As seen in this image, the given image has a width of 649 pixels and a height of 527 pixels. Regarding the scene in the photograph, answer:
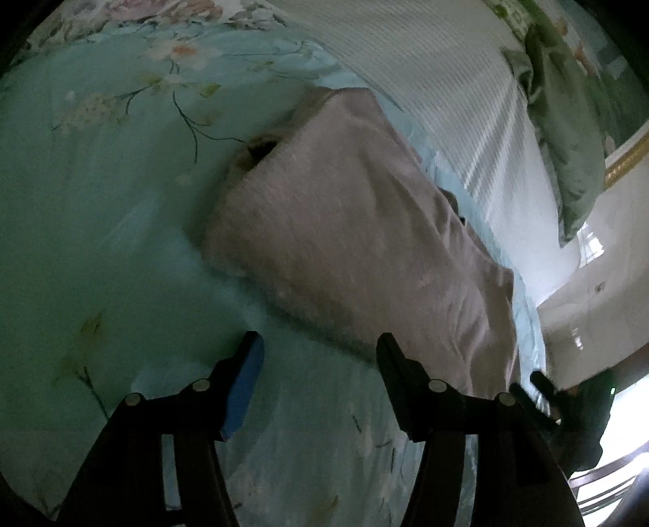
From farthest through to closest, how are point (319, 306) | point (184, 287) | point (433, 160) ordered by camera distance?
1. point (433, 160)
2. point (319, 306)
3. point (184, 287)

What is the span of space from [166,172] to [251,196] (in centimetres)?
5.9

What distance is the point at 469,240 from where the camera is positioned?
348 millimetres

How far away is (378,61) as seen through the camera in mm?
354

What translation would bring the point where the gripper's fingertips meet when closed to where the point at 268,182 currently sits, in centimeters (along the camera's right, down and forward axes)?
(-3.0, -8.5, 0.7)

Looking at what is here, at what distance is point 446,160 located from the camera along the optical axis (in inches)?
18.52

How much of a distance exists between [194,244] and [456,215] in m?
0.358

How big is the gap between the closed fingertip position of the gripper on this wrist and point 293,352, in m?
0.019

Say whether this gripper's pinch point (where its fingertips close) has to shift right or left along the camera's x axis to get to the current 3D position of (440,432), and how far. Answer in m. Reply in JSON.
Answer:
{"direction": "right", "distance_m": 0.033}

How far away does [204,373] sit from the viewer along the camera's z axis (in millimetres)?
103

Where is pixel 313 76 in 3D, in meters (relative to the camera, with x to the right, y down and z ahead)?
(-0.011, -0.279, 0.283)

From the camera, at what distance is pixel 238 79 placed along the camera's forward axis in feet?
0.650

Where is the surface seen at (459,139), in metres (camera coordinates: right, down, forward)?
(0.301, -0.282, 0.429)

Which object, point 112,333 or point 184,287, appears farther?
point 184,287

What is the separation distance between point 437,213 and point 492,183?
34.6 cm

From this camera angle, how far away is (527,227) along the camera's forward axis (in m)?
0.541

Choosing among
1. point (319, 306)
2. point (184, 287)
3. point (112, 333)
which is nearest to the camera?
point (112, 333)

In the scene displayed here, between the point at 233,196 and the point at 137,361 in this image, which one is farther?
the point at 233,196

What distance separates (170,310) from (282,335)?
63 mm

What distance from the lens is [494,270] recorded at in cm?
36.7

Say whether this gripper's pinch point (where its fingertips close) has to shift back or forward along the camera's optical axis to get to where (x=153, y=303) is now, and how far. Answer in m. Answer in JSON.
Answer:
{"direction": "back", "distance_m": 0.031}

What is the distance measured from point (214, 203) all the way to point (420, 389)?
143 mm

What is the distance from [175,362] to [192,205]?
0.086m

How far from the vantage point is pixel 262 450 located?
10.1cm

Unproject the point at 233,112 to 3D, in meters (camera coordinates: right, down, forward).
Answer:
(-0.075, -0.136, 0.177)

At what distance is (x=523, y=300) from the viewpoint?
0.564 metres

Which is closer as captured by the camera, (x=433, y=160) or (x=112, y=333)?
(x=112, y=333)
